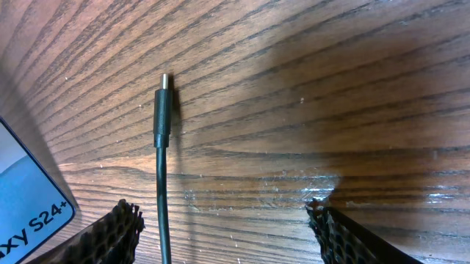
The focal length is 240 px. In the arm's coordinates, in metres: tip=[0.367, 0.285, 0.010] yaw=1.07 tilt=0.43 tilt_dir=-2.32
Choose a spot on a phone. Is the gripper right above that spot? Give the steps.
Phone: at (37, 207)
Where the gripper would land: (249, 194)
Offset right in the picture ≈ -0.152 m
Offset up in the picture ≈ -0.042 m
Picture right, in the arm's axes = (cos(yaw), sin(yaw)) = (cos(1.07), sin(1.07)) = (0.480, 0.877)
Picture up, in the arm's axes = (-sin(yaw), cos(yaw)) = (-0.877, 0.480)
Move = offset right · picture right + offset up · picture up = -0.152 · (0.480, 0.877) + (-0.042) · (-0.877, 0.480) = (-0.036, -0.153) m
New position = tip + move = (0.367, 0.285) + (-0.036, -0.153) = (0.331, 0.132) m
Distance to move = √((-0.036)² + (-0.153)²) = 0.157 m
Lined up (within 0.02 m)? 0.157 ≥ 0.02, so no
